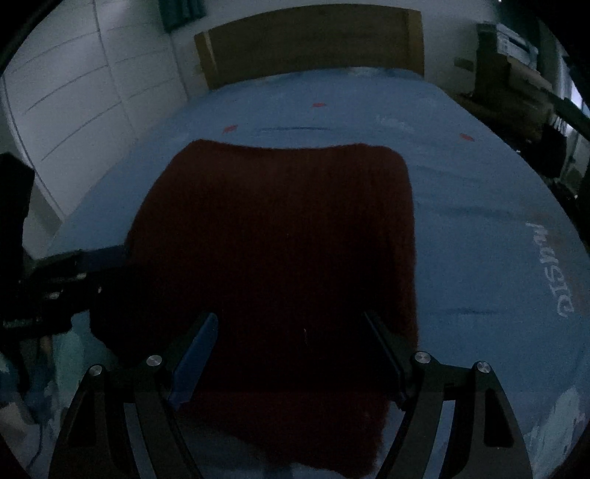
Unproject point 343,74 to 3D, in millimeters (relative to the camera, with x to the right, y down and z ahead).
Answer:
(266, -923, 918)

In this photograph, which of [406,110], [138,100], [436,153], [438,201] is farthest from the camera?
[138,100]

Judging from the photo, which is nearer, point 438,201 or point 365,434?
point 365,434

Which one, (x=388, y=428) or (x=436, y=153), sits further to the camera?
(x=436, y=153)

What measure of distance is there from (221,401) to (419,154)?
41.2cm

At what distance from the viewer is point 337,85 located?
703mm

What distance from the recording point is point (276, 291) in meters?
0.17

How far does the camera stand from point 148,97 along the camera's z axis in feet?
3.60

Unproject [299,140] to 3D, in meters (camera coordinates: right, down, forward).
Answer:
(0.011, -0.195, 0.374)

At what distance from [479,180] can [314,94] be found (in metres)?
0.57

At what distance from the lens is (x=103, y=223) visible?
0.33m

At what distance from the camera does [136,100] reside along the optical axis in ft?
3.32

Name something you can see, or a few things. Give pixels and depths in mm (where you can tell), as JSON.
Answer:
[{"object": "wooden headboard", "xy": [310, 44]}, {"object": "blue bed sheet", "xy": [479, 228], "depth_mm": 198}, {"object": "white panelled wall", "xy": [74, 103]}, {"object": "dark red knitted cloth", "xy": [288, 236]}]

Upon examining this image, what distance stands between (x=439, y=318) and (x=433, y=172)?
22.6cm

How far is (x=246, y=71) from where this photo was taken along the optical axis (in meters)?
1.24

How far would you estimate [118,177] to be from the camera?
488 mm

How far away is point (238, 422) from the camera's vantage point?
0.400 ft

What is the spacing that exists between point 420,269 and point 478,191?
0.623 ft
